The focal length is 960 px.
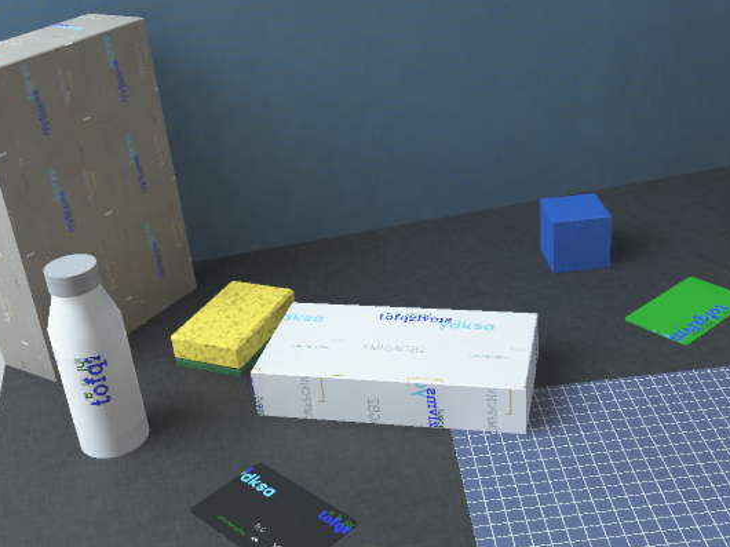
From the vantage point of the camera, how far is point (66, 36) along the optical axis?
2.173ft

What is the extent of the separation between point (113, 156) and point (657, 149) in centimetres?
50.3

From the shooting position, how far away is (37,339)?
0.679 meters

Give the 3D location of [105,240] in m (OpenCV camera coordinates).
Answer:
(-0.188, -0.024, 0.705)

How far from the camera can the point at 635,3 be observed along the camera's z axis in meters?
0.831

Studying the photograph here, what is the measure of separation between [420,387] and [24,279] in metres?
0.279

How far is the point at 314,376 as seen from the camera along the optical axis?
0.606 m

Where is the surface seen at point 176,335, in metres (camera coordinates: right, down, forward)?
(-0.133, 0.044, 0.684)

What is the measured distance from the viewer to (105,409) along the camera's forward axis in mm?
593

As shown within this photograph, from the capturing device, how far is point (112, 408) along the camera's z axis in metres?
0.594

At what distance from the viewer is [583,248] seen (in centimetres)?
75.9

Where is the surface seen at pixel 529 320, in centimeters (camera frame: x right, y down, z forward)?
(11.1, 3.2, 64.1)

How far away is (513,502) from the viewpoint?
53.7 centimetres

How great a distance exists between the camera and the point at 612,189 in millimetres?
903
